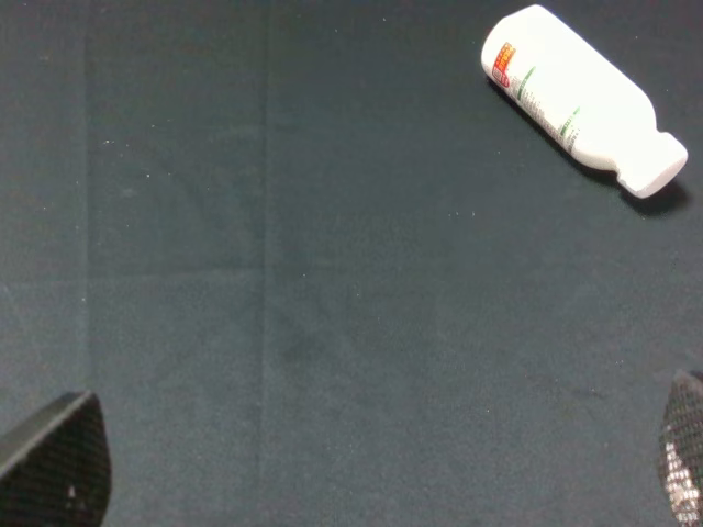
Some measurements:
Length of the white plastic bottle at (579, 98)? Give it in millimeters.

~154 mm

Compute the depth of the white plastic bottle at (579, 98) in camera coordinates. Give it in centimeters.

~43.1 cm

